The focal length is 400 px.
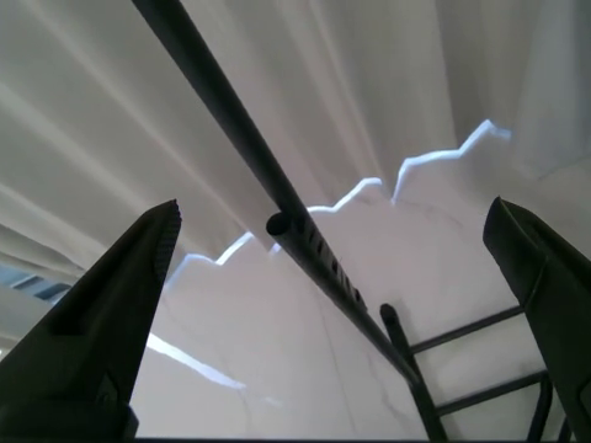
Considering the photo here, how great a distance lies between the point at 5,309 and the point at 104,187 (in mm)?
669

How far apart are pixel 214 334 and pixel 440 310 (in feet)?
2.141

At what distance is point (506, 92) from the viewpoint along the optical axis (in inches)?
41.98

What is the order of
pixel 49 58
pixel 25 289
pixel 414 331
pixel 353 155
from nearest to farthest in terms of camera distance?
1. pixel 49 58
2. pixel 414 331
3. pixel 353 155
4. pixel 25 289

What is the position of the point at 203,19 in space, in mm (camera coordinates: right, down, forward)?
(-181, -400, 789)

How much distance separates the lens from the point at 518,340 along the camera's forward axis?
2.928 ft

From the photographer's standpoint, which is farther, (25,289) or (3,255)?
(25,289)

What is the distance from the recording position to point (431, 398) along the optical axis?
0.902 m

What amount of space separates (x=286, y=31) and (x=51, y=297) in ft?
4.284

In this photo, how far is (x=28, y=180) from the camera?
95.8cm

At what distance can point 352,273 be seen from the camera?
1.138 metres

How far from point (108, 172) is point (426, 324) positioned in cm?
87.7

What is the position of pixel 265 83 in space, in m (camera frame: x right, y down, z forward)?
(-0.070, -0.321, 0.928)

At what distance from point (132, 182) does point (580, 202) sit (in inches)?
45.18

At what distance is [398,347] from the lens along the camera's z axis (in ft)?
3.168

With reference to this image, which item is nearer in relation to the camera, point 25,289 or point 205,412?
point 205,412

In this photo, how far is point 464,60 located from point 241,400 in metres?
1.039

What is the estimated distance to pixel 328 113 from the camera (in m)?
1.040

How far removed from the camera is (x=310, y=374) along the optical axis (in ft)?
3.410

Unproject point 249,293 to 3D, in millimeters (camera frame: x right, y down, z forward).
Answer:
(-142, 223, 1235)

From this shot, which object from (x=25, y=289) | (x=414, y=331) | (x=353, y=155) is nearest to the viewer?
(x=414, y=331)

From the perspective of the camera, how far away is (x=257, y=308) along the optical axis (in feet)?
3.933

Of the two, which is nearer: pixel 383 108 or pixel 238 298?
pixel 383 108
